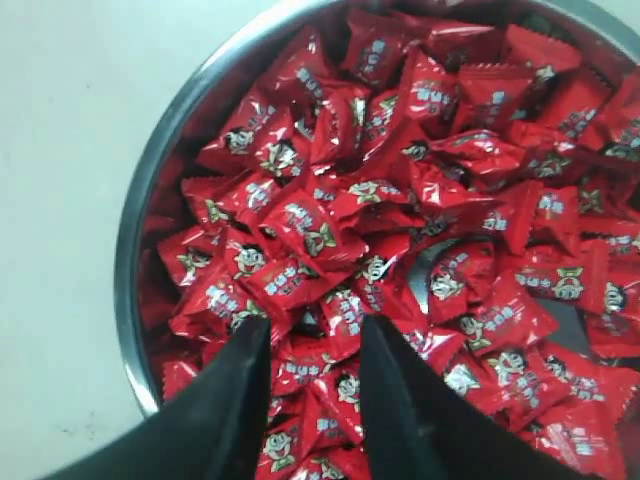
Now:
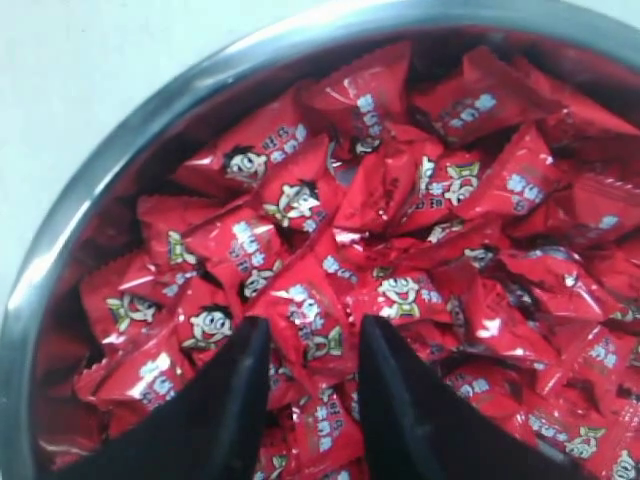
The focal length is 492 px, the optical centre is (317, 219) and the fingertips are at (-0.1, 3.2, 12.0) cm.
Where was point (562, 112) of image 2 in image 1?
[432, 34]
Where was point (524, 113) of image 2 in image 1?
[406, 43]
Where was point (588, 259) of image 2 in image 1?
[501, 132]
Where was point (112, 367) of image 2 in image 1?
[189, 295]
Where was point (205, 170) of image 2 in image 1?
[216, 150]
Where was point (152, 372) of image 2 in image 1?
[216, 291]
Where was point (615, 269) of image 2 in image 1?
[526, 133]
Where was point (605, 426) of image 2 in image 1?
[581, 265]
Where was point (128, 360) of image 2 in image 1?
[199, 289]
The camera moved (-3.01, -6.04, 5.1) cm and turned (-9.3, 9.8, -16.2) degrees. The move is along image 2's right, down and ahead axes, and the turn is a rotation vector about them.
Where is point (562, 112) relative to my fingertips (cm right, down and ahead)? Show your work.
Match in image 1: (432, 34)
Lens distortion: small
With the camera's turn undone = (432, 34) rotated by (9.3, -9.8, 16.2) degrees = (412, -24)
Disparity in x = 412 - 562 = -150 px
Pixels from centre = 412 - 317 = 95 px
Depth = (focal length * move right - pixels from centre * move ahead) / disparity = (492 * (-3.01) - 95 * 5.1) / (-150) = (-1480.92 - 484.5) / (-150) = -1965.42 / (-150) = 13.1 cm
Right of the camera = (x - centre x) * depth / focal length = (562 - 317) * 13.1 / 492 = 6.5 cm
Down from the camera = (y - centre y) * depth / focal length = (112 - 219) * 13.1 / 492 = -2.8 cm
From the fingertips = (right, down, depth) - fingertips = (6.5, -2.8, 13.1) - (-0.1, 3.2, 12.0) = (6.6, -6.0, 1.1) cm
Between the fingers? no
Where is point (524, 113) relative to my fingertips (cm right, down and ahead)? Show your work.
Match in image 1: (406, 43)
Lens distortion: small
With the camera's turn undone = (406, 43) rotated by (9.3, -9.8, 16.2) degrees = (384, -24)
Disparity in x = 384 - 524 = -140 px
Pixels from centre = 384 - 317 = 67 px
Depth = (focal length * move right - pixels from centre * move ahead) / disparity = (492 * (-3.01) - 67 * 5.1) / (-140) = (-1480.92 - 341.7) / (-140) = -1822.62 / (-140) = 13.0 cm
Right of the camera = (x - centre x) * depth / focal length = (524 - 317) * 13.0 / 492 = 5.5 cm
Down from the camera = (y - centre y) * depth / focal length = (113 - 219) * 13.0 / 492 = -2.8 cm
From the fingertips = (right, down, depth) - fingertips = (5.5, -2.8, 13.0) - (-0.1, 3.2, 12.0) = (5.6, -6.0, 1.0) cm
Between the fingers? no
